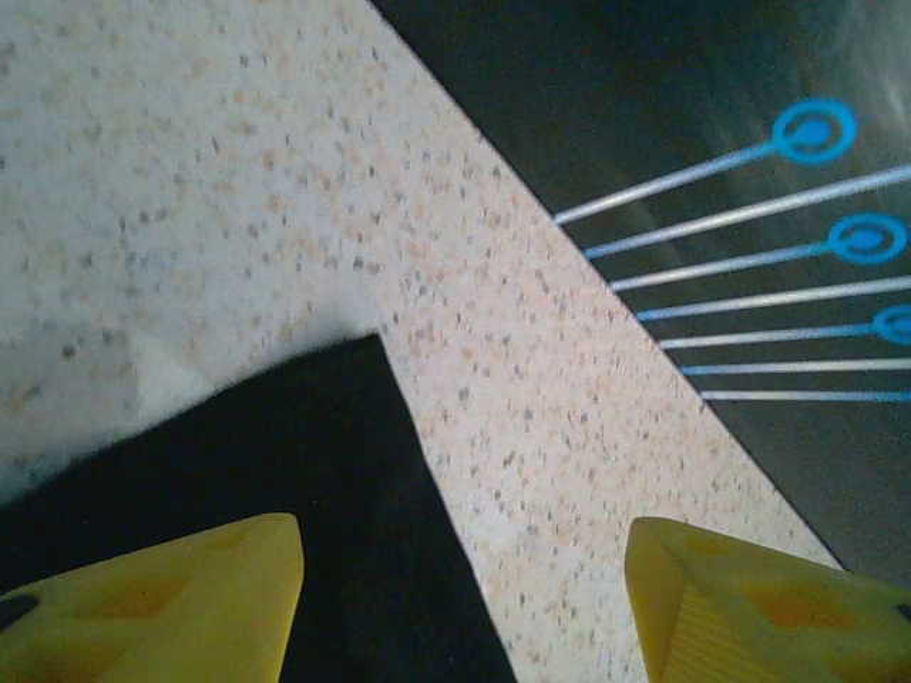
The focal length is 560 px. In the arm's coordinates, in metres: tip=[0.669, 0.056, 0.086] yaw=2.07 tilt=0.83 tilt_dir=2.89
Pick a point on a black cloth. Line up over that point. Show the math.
Black cloth: at (283, 456)
Going straight down, the gripper lands at: (317, 490)
Gap right in the image ≈ -0.010 m
Gap up in the image ≈ 0.009 m
Image right, in the arm's axes = (cos(yaw), sin(yaw)) = (cos(2.07), sin(2.07)) = (-0.479, 0.878)
Image up, in the arm's axes = (-sin(yaw), cos(yaw)) = (-0.878, -0.479)
Move = gap right × image right + gap up × image up = -0.010 × (-0.479, 0.878) + 0.009 × (-0.878, -0.479) = (-0.003, -0.013) m
New position = tip + move = (0.669, 0.056) + (-0.003, -0.013) = (0.666, 0.043) m
Length of the move = √((-0.003)² + (-0.013)²) = 0.013 m
Already lined up (within 0.02 m)? 0.013 < 0.02, so yes
